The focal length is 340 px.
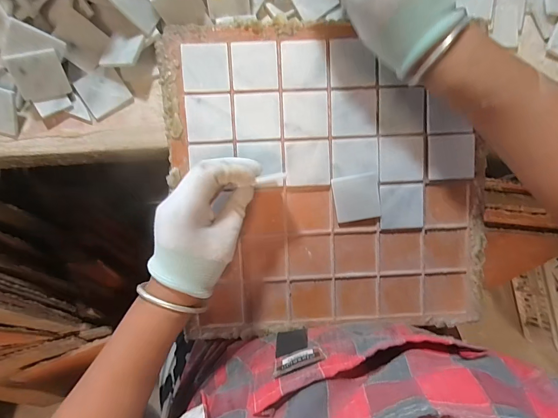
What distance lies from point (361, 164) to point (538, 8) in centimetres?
29.8

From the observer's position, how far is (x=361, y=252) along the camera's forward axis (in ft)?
1.246

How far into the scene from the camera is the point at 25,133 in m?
0.386

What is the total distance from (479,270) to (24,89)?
1.766 ft

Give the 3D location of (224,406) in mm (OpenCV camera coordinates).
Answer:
(-39, 142, 242)

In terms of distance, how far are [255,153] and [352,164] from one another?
10.6 centimetres

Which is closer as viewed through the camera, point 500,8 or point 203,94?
point 203,94

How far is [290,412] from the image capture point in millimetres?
213

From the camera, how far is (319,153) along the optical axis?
0.363 metres

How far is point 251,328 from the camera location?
1.246 ft

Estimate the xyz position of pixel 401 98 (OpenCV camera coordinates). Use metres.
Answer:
(0.131, -0.119, 0.361)

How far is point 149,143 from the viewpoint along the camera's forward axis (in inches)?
15.27

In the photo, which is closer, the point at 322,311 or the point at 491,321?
the point at 322,311

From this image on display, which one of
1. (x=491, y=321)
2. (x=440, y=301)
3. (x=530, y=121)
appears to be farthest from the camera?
(x=491, y=321)

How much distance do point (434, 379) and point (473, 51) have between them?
24.7cm

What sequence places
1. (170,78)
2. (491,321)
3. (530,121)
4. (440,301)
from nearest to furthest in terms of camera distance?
1. (530,121)
2. (170,78)
3. (440,301)
4. (491,321)

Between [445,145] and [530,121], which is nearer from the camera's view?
[530,121]

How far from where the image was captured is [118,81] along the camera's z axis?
1.283 feet

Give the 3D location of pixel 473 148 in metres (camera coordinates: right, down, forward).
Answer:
(0.209, -0.065, 0.361)

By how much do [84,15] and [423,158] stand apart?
407 millimetres

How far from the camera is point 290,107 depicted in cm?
35.8

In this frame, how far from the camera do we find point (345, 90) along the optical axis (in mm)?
358

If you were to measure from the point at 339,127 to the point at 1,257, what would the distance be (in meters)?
0.553
